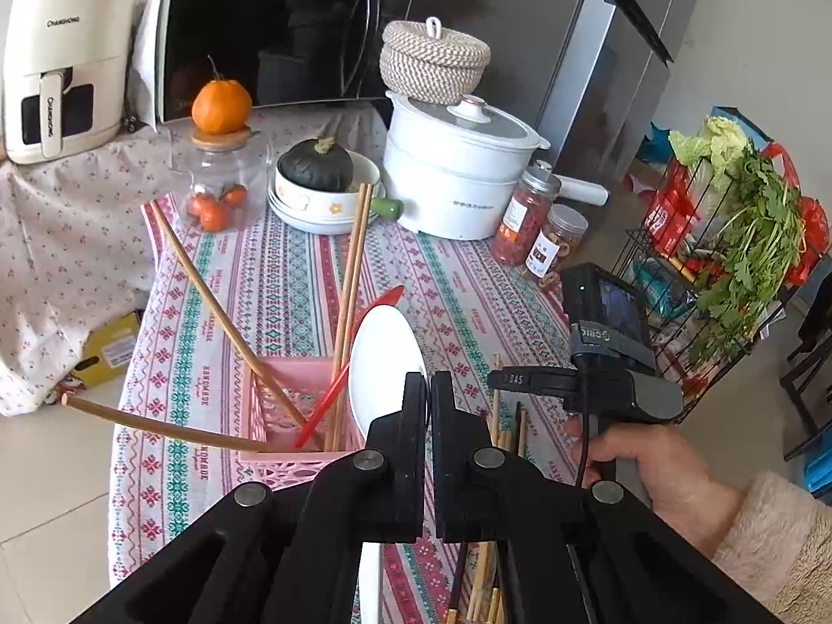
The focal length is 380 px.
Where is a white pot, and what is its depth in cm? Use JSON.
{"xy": [456, 162], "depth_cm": 48.9}
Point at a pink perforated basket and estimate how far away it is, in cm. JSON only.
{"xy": [303, 377], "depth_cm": 25.0}
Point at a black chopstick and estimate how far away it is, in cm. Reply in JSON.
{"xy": [462, 551], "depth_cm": 24.8}
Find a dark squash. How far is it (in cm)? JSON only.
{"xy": [317, 164], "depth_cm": 46.8}
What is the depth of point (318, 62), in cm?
56.6
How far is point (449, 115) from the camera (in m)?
0.51
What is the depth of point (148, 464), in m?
0.23
